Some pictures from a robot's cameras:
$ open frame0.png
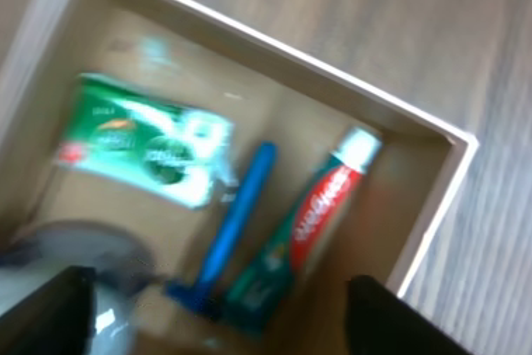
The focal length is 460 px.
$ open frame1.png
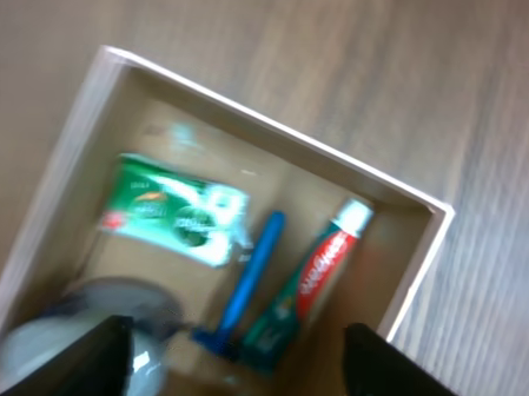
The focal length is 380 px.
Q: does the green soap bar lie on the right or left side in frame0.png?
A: left
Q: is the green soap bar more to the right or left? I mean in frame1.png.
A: left
